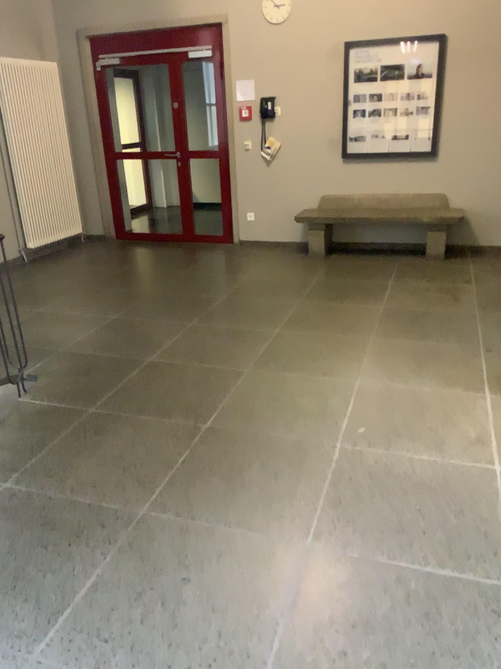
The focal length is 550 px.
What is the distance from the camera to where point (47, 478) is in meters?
2.49

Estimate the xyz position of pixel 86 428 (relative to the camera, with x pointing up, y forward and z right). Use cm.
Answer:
(-53, 287, -85)

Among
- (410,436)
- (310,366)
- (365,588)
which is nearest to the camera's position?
(365,588)

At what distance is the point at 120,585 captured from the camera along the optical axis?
190 cm

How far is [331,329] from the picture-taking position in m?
3.98

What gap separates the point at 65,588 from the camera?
1.89m

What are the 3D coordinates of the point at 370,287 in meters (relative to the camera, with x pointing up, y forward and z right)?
(0.35, 4.85, 1.07)

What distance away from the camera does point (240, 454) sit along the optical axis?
8.53 ft

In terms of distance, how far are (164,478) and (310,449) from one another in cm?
69

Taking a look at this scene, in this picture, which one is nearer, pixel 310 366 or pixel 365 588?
pixel 365 588

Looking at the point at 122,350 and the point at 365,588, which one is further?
the point at 122,350

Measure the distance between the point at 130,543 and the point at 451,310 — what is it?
10.1 feet

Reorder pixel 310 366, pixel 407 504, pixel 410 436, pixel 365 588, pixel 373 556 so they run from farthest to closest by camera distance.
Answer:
pixel 310 366, pixel 410 436, pixel 407 504, pixel 373 556, pixel 365 588

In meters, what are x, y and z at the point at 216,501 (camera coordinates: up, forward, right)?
(-0.72, 2.29, -0.14)

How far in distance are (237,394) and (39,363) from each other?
141 centimetres

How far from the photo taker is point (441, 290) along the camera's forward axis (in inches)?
186

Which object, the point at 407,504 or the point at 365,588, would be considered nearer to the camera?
the point at 365,588

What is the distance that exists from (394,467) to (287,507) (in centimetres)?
55

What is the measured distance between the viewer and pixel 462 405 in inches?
115

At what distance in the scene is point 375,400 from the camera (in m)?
3.02

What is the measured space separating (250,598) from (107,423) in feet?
4.56

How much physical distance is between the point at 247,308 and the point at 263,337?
62 centimetres

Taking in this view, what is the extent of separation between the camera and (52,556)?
2041 mm
